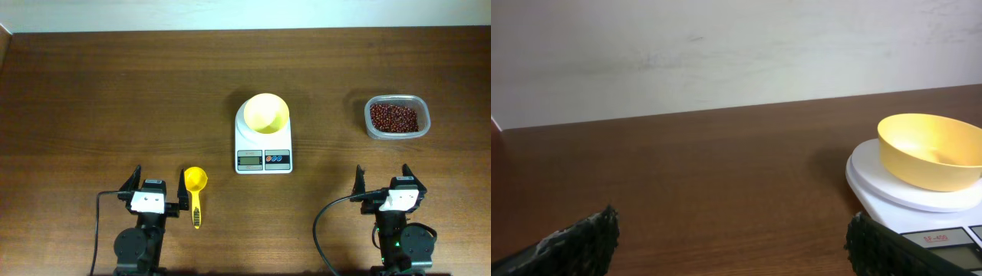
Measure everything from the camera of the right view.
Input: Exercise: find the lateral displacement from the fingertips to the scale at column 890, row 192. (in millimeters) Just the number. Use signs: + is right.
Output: 178
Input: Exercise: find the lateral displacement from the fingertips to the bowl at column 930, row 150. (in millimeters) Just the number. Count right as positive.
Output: 262
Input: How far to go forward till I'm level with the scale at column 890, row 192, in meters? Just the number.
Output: 0.160
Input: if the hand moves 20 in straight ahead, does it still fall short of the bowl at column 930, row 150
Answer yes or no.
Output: No.
